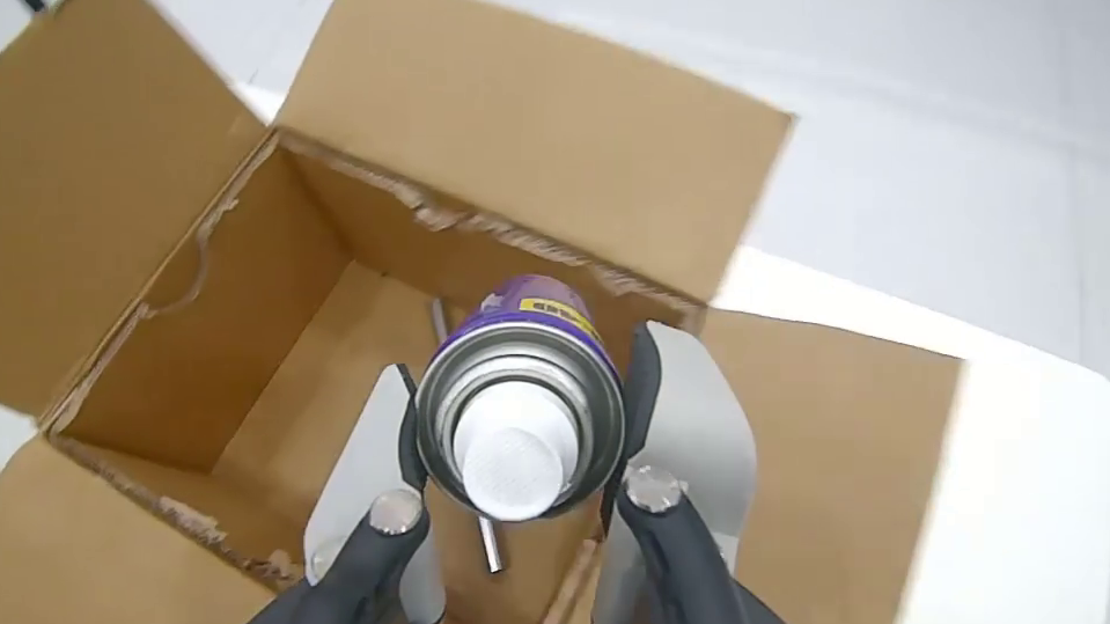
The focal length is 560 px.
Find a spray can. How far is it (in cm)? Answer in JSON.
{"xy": [524, 355], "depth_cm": 10.7}
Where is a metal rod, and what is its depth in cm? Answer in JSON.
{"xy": [436, 308], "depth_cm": 47.7}
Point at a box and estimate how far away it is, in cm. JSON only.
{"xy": [190, 283], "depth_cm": 36.0}
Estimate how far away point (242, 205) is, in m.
0.370
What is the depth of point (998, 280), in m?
1.112
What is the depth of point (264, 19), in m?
1.493
